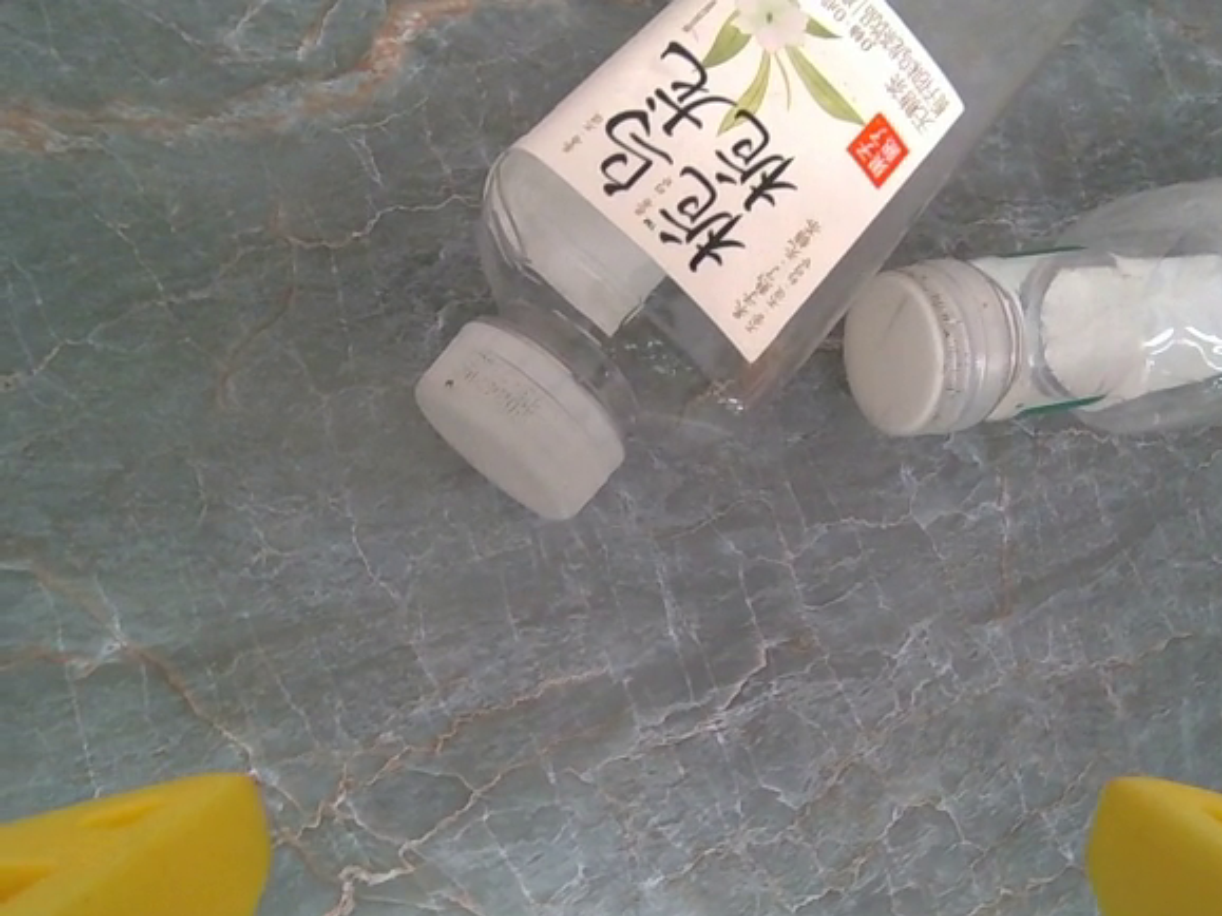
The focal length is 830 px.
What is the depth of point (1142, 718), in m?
0.26
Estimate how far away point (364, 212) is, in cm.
18.0
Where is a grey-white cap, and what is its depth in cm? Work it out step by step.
Location: (499, 395)
Edges: (447, 349), (599, 489)
Apparent size = √((599 - 447)² + (489 - 349)²) = 207 px
True size ≈ 3.8 cm
Depth = focal length × true size / apparent size = 830 × 3.8 / 207 = 15.2 cm
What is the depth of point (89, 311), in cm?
16.0
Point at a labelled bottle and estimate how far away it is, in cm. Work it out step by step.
Location: (682, 231)
Edges: (594, 75), (854, 295)
Apparent size = √((854 - 594)² + (295 - 75)²) = 341 px
True size ≈ 6.6 cm
Depth = focal length × true size / apparent size = 830 × 6.6 / 341 = 16.1 cm
